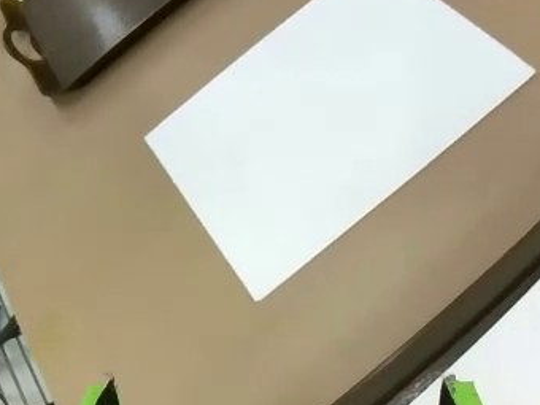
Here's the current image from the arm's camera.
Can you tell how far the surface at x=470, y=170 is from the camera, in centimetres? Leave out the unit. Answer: 42.0
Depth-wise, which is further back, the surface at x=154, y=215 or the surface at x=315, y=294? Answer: surface at x=154, y=215
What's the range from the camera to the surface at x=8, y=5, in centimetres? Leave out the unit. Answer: 70.1
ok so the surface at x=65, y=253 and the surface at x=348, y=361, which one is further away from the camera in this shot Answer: surface at x=65, y=253
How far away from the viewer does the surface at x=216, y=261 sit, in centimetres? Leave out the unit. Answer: 46.4
